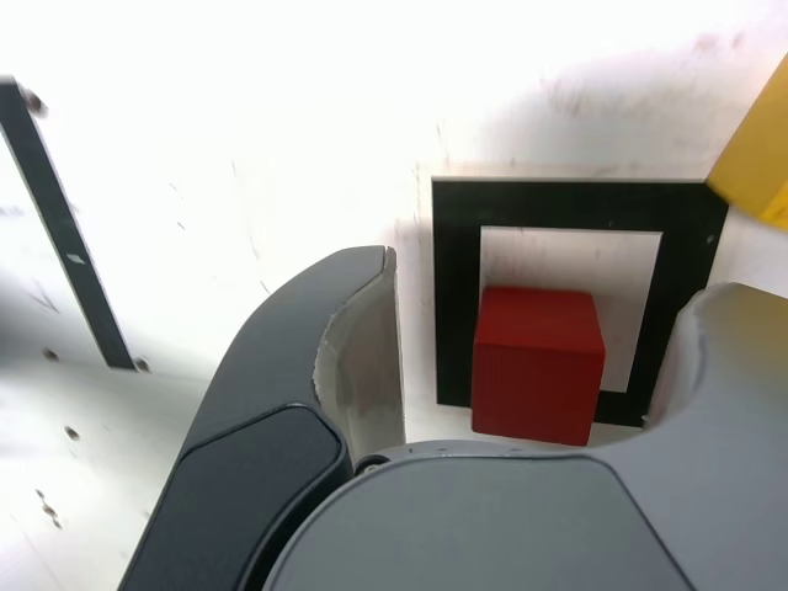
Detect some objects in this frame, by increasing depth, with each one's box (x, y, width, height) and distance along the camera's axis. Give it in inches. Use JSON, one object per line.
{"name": "yellow block", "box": [708, 58, 80, 171], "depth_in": 5.1}
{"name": "red cube", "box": [472, 287, 134, 159], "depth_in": 6.0}

